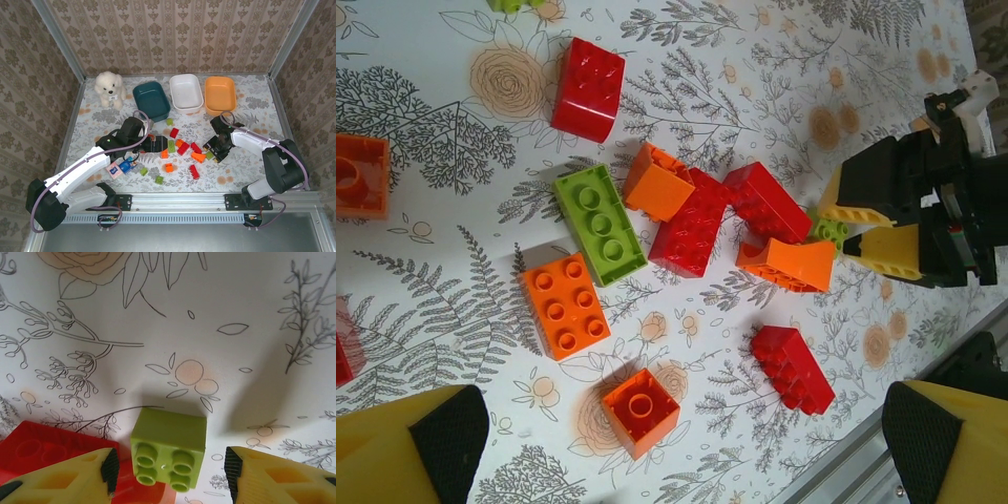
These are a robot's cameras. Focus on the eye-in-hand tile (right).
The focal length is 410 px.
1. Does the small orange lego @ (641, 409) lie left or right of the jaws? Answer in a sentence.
Measured against the claw, the small orange lego @ (641, 409) lies left.
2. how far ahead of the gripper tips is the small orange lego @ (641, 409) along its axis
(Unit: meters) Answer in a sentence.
To be level with the small orange lego @ (641, 409), the gripper must still advance 0.095 meters.
